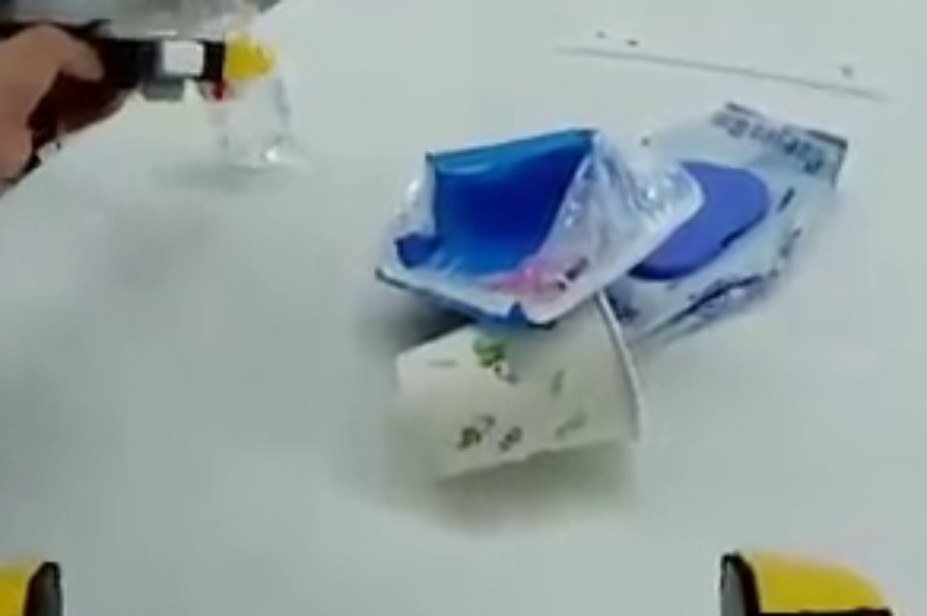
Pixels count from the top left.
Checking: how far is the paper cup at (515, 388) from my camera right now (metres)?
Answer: Approx. 0.227 m.
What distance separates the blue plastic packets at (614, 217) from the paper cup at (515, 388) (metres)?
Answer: Approx. 0.069 m.
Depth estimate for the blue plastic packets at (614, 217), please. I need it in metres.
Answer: Approx. 0.223 m.
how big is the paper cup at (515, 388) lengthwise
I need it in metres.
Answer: Approx. 0.083 m.
